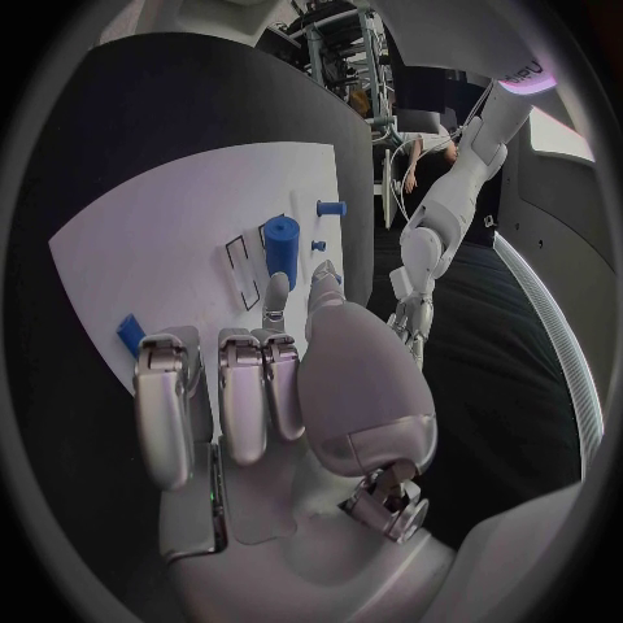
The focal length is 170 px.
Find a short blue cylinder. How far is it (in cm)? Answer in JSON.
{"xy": [279, 234], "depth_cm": 15.3}
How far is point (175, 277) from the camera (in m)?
0.108
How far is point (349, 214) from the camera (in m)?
0.401
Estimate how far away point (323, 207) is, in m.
0.243
